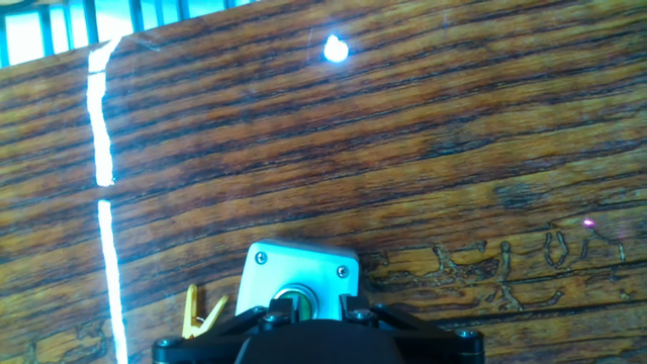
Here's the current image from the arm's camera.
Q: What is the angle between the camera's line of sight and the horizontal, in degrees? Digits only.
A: 84
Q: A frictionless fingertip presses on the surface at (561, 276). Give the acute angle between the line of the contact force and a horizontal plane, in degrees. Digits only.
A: 90
